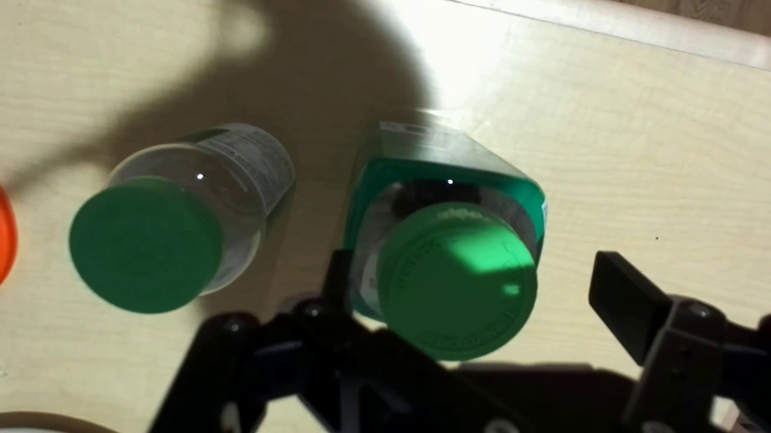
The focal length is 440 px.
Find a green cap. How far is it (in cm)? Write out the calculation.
Position in the image: (146, 232)
Edges: (87, 201), (203, 288)
Apparent size = √((203 - 87)² + (288 - 201)²) = 145 px
Physical size ≈ 5.7 cm
Depth = focal length × physical size / apparent size = 440 × 5.7 / 145 = 17.3 cm
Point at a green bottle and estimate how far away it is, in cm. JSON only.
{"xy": [429, 256], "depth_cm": 14.4}
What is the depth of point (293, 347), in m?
0.112
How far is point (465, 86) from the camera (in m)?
0.330
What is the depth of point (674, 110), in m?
0.345
